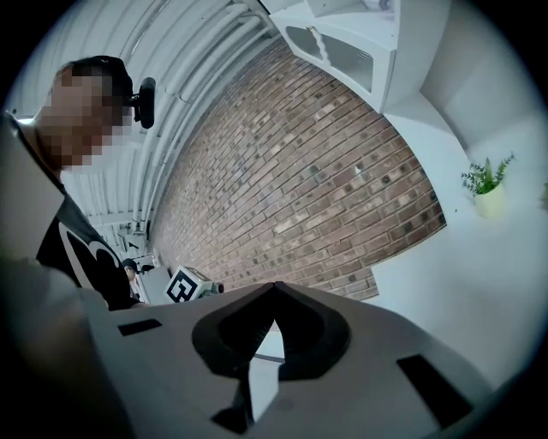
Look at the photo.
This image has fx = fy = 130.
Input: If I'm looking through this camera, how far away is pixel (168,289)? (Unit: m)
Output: 0.174 m.
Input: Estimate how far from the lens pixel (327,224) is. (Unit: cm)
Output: 62.3 cm.
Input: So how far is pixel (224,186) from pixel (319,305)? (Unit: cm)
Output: 102.5 cm.
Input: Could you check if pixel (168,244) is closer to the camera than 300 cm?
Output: Yes.
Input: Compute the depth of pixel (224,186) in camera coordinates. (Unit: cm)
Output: 95.4 cm.
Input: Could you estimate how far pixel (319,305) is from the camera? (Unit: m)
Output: 0.066 m.
